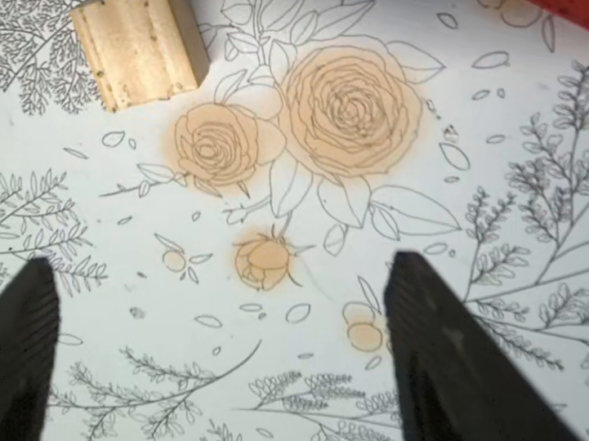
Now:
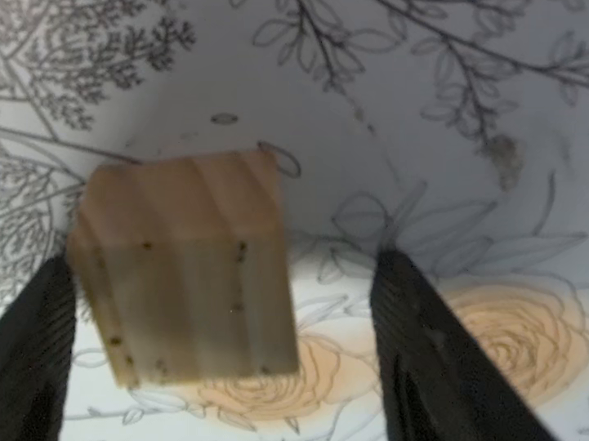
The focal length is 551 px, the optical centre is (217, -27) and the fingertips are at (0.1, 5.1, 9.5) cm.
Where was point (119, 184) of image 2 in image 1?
out of view
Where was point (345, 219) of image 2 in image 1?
[228, 10]
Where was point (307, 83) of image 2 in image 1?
out of view
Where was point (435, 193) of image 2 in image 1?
out of view
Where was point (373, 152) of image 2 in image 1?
out of view
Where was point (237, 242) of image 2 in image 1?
out of view
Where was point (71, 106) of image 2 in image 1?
out of view
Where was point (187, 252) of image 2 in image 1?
[121, 3]
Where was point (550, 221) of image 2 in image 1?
out of view
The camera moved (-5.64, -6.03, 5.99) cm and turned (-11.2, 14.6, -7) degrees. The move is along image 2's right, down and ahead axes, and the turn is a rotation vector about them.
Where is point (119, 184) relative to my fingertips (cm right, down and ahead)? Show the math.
Match in image 1: out of view, so can't triangulate
Estimated depth ≈ 8.5 cm
Right of the camera ≈ -1.5 cm
Down from the camera ≈ 3.0 cm
From the fingertips = (right, down, depth) − fingertips = (-1.5, 3.0, 8.5) − (0.1, 5.1, 9.5) = (-1.6, -2.1, -1.0) cm
Would the fingertips close on that exact spot? no
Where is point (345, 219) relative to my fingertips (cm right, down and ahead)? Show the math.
Match in image 1: (228, 10)
Lens distortion: small
With the camera's turn undone = (228, 10) rotated by (11.2, -14.6, 7) degrees = (87, -107)
Disparity in y = -107 − 219 = -326 px
Pixels from centre = -107 − (-27) = -80 px
Depth = (focal length × move down − pixels from centre × move ahead) / disparity = (551 × (-6.03) − (-80) × 5.99) / (-326) = (-3322.53 − (-479.2)) / (-326) = -2843.33 / (-326) = 8.7 cm
Right of the camera ≈ 2.0 cm
Down from the camera ≈ 3.6 cm
From the fingertips = (right, down, depth) − fingertips = (2.0, 3.6, 8.7) − (0.1, 5.1, 9.5) = (1.9, -1.5, -0.8) cm
Would the fingertips close on that exact spot? maybe
